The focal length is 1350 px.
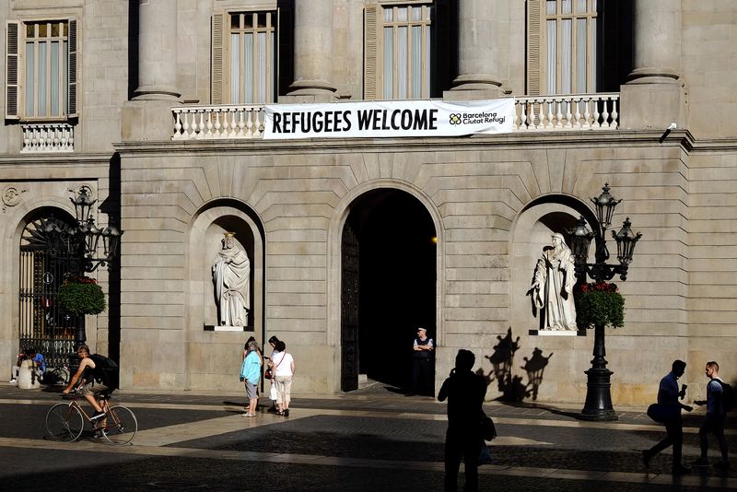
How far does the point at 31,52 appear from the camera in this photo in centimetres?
4334

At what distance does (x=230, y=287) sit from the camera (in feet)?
129

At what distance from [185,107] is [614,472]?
69.4 feet

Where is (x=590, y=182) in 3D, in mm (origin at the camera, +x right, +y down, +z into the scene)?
(6009, -1704, 36344)

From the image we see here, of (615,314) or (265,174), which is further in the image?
(265,174)

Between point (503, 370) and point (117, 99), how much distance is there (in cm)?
1507

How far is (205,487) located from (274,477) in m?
1.56

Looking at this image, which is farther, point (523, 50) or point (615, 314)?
point (523, 50)

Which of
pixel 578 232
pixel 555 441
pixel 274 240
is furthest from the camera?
pixel 274 240

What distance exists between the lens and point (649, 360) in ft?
117

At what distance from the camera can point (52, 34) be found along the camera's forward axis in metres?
43.2

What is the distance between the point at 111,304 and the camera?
41750mm

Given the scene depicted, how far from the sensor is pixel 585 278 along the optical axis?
3572 centimetres

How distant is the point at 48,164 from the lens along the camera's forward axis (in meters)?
42.6

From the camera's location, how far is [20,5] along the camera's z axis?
142 feet

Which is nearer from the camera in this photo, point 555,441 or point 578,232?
point 555,441

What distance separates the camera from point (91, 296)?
37594 mm

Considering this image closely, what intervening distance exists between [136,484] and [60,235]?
21.6 metres

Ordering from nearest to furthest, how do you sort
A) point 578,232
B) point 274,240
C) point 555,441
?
point 555,441 → point 578,232 → point 274,240

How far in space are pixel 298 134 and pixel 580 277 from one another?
29.4 feet

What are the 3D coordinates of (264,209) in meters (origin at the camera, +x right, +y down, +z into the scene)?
(-2.99, -1.05, 38.81)

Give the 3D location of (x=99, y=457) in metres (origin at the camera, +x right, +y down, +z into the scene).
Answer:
(-4.73, 3.72, 23.70)

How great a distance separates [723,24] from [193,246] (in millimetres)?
16391
